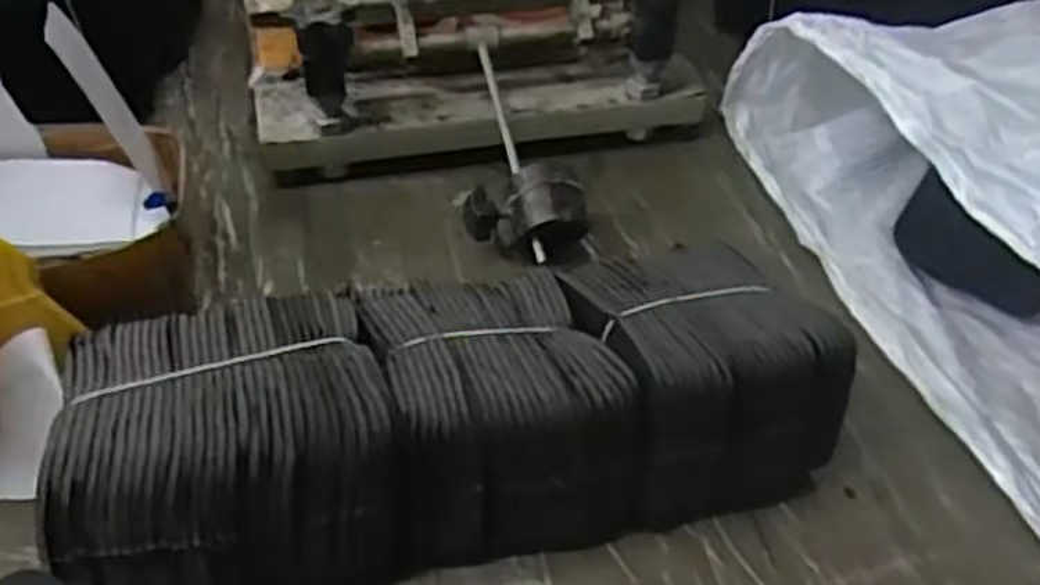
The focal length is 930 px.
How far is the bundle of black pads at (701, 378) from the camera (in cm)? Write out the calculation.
Edges: (682, 247), (769, 504)
Real span ~ 15.6 cm
Span in the image = sqrt((769 - 682)**2 + (504 - 247)**2) = 271 px
Distance from the camera = focal length * real span / span in the image = 930 * 15.6 / 271 = 53.5 cm
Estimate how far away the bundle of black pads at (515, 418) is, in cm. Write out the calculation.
Edges: (486, 282), (526, 553)
Real span ~ 14.9 cm
Span in the image = sqrt((526 - 486)**2 + (553 - 282)**2) = 274 px
Distance from the camera = focal length * real span / span in the image = 930 * 14.9 / 274 = 50.6 cm
